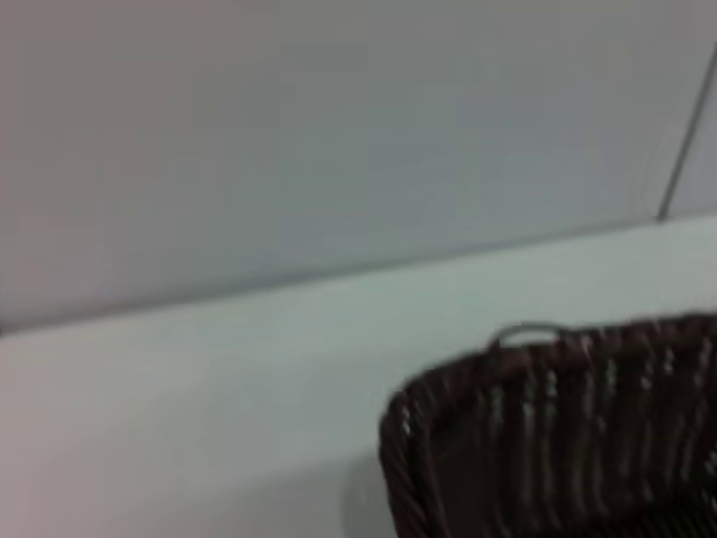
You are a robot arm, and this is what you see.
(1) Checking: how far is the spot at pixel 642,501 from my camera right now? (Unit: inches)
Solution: 15.1 in
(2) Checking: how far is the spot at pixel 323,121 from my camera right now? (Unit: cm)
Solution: 43.6 cm
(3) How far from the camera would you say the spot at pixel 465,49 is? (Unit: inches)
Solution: 17.2 in
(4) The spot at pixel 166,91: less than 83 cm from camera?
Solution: yes
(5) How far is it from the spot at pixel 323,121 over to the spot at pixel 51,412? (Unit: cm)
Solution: 20.3 cm
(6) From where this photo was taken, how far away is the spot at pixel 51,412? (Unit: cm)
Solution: 42.1 cm
